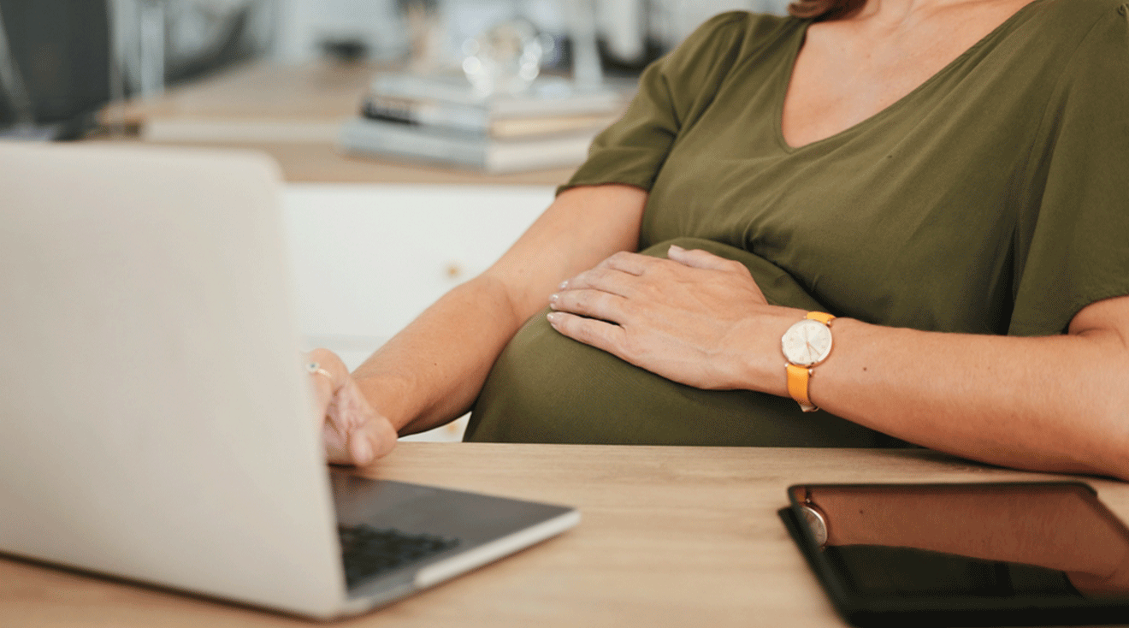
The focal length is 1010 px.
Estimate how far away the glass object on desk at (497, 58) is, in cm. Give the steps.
Endpoints: (462, 51), (543, 51)
Actual size ≈ 16.7 cm
Size in the image = 543 - 462 = 81 px
Distance = focal length * actual size / size in the image = 1010 * 16.7 / 81 = 208.2 cm
